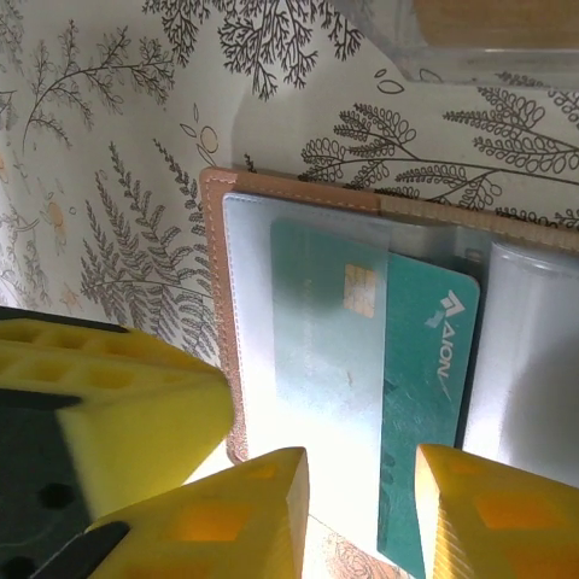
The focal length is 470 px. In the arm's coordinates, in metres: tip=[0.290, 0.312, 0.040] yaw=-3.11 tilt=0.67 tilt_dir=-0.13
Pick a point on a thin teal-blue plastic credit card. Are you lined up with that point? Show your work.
Thin teal-blue plastic credit card: at (421, 386)
Going straight down, the gripper lands at: (409, 426)
Error right in the picture: about 0.002 m
Error up in the picture: about 0.011 m
Picture right, in the arm's axes = (cos(yaw), sin(yaw)) = (cos(-3.11), sin(-3.11)) = (-1.000, -0.032)
Picture up, in the arm's axes = (-sin(yaw), cos(yaw)) = (0.032, -1.000)
Move = error right * picture right + error up * picture up = 0.002 * (-1.000, -0.032) + 0.011 * (0.032, -1.000) = (-0.002, -0.011) m
Target = tip + move = (0.290, 0.312) + (-0.002, -0.011) = (0.288, 0.301) m
Length of the move = sqrt((-0.002)^2 + (-0.011)^2) = 0.011 m
Lined up (within 0.02 m)? 0.011 < 0.02, so yes
